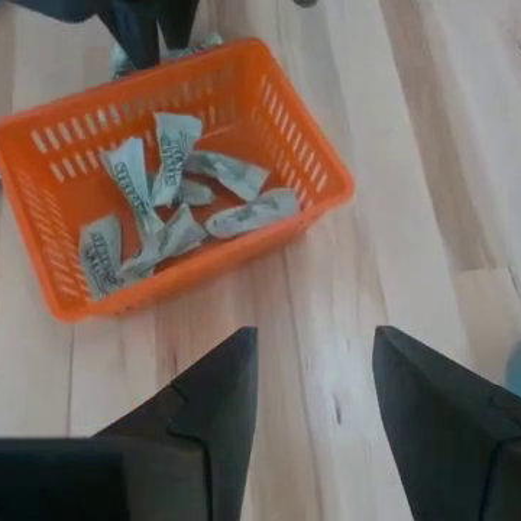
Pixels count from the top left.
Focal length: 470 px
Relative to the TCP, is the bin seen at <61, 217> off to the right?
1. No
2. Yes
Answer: 1. No
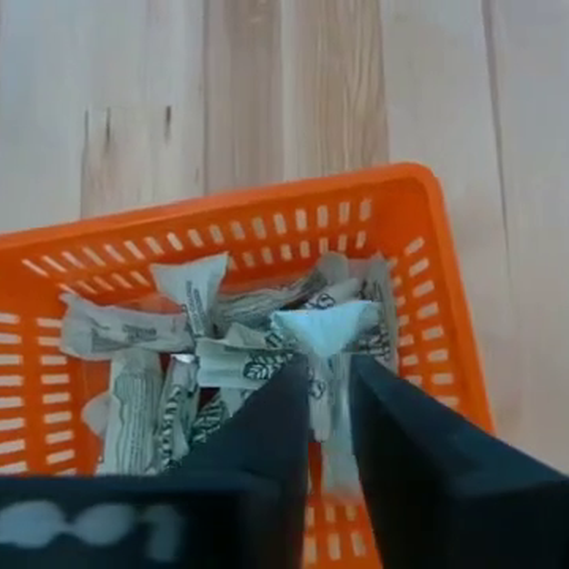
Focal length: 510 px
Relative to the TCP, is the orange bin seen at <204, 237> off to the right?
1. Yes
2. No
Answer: 2. No
